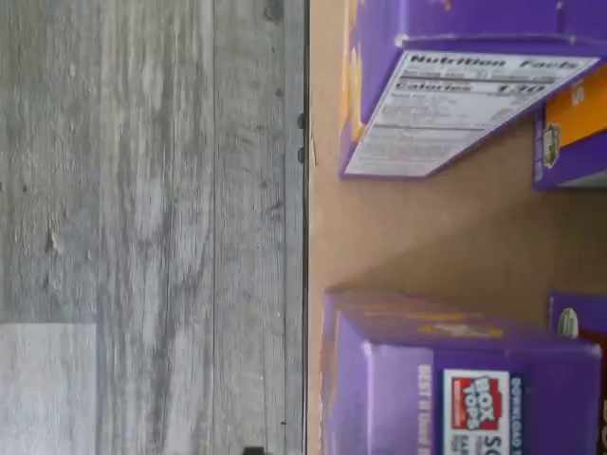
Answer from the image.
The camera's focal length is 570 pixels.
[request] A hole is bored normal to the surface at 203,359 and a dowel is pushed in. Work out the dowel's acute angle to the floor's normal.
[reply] roughly 0 degrees
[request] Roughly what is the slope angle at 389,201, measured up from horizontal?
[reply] roughly 2 degrees
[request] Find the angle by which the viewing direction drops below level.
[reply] roughly 87 degrees
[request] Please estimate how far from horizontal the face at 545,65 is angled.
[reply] roughly 90 degrees
